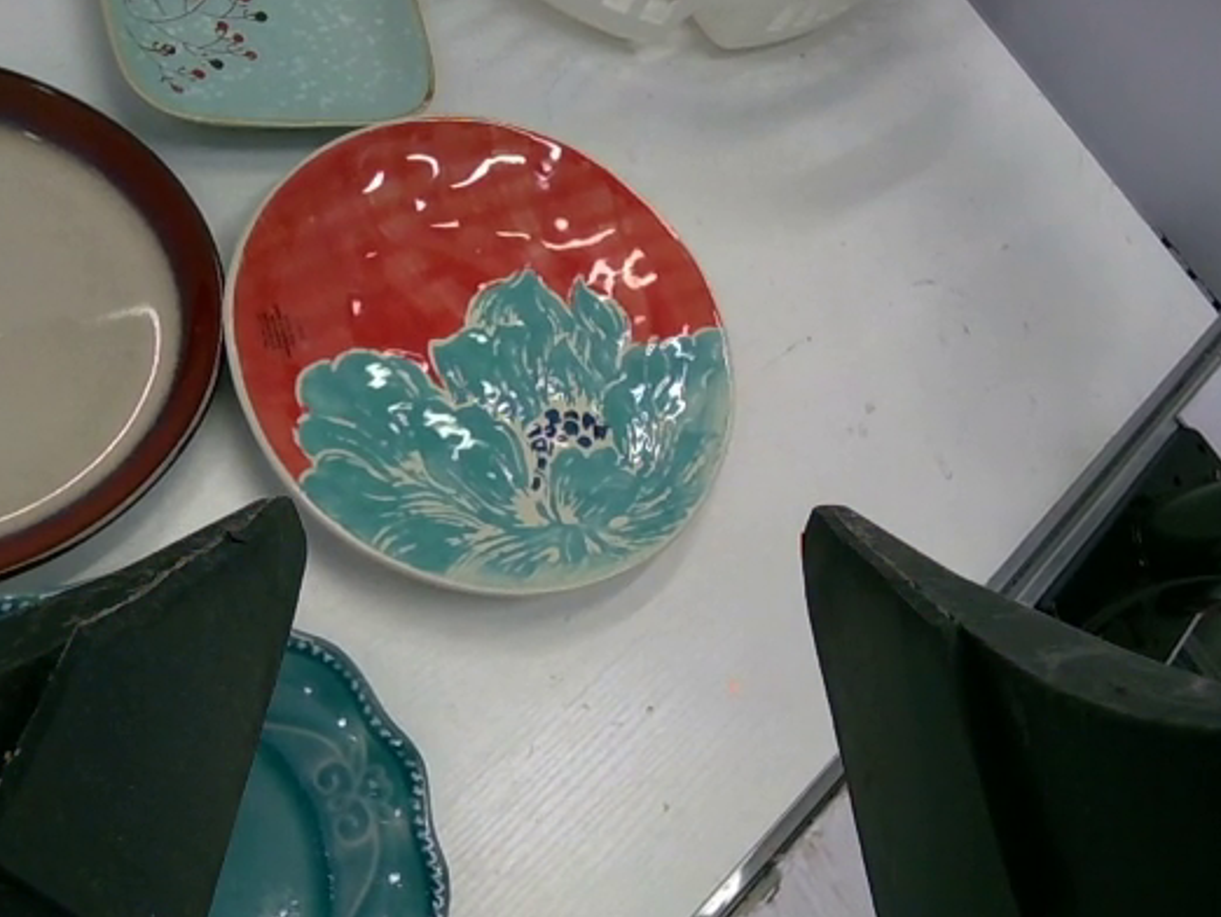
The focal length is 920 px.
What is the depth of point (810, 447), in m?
0.45
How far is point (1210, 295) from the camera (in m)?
0.67
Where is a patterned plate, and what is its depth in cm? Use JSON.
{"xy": [476, 340], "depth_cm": 39.4}
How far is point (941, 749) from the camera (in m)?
0.09
